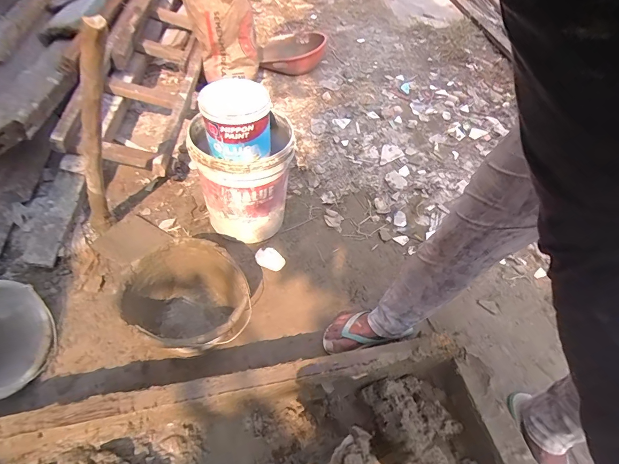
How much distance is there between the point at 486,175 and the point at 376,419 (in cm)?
63.0

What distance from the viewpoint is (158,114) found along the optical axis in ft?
5.346

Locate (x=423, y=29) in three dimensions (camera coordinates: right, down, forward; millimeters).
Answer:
(798, -1412, 2462)

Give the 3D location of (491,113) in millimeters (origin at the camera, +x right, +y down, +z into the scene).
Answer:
(964, -631, 1872)

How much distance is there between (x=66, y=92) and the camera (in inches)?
52.39

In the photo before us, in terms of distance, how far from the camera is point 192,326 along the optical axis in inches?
39.77

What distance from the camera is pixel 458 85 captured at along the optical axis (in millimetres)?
2051

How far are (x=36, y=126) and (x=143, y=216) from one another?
1.449ft

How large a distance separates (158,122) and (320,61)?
1047mm

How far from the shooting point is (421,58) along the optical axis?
2.208 meters

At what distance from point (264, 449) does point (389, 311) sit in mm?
452

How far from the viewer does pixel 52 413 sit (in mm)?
729

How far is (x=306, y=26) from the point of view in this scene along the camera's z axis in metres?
2.454

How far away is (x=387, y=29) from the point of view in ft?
8.027

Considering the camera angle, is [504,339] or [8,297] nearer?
[8,297]

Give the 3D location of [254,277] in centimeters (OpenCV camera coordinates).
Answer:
(-17.7, 14.5, 113.3)

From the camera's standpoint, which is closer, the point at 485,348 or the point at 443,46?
the point at 485,348

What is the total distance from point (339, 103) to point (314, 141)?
0.386 metres

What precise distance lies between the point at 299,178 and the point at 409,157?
1.710ft

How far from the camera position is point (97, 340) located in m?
0.964

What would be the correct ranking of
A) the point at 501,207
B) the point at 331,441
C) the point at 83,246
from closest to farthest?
1. the point at 501,207
2. the point at 331,441
3. the point at 83,246

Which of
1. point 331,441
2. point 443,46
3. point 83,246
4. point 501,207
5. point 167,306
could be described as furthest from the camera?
point 443,46

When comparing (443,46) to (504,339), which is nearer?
(504,339)
